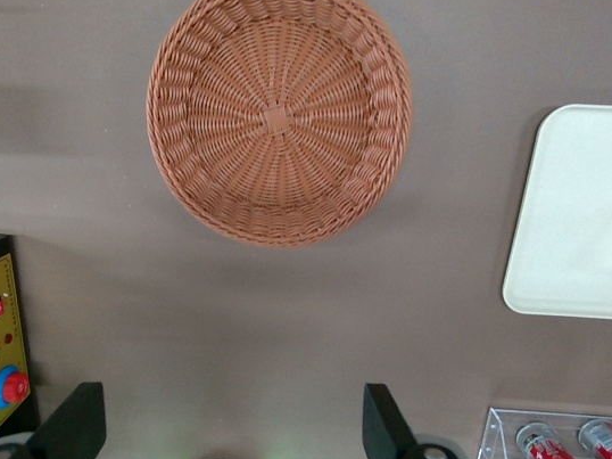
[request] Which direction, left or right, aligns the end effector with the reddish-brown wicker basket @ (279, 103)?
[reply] Right
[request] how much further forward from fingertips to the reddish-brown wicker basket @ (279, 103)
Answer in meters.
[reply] ~0.390 meters
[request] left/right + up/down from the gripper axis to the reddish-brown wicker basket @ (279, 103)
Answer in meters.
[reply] 0.025 meters right; 0.162 meters up
